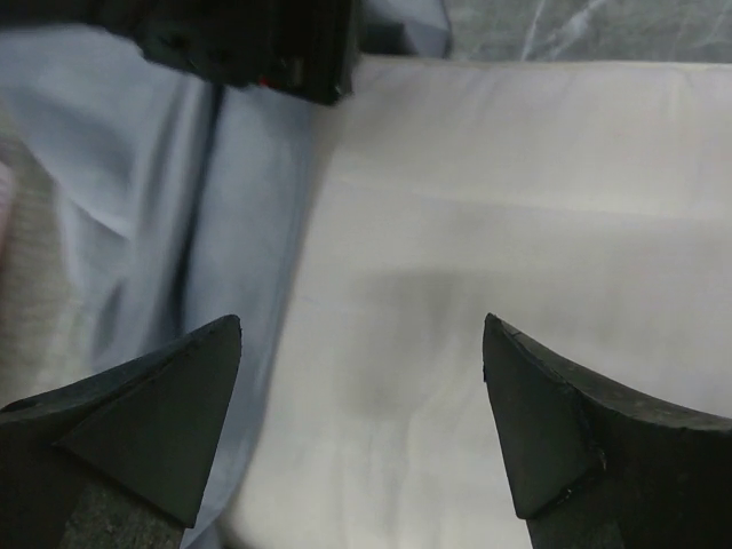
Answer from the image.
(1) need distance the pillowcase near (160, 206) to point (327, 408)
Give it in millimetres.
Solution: About 150 millimetres, straight-line.
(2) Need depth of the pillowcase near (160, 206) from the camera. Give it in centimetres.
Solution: That's 25.7 centimetres.
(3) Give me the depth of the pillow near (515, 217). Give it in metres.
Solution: It's roughly 0.206 metres from the lens.
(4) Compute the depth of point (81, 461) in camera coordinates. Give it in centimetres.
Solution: Roughly 7.0 centimetres from the viewpoint.
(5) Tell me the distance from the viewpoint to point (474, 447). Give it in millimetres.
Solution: I'd say 189 millimetres.
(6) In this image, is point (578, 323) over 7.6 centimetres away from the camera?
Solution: Yes.
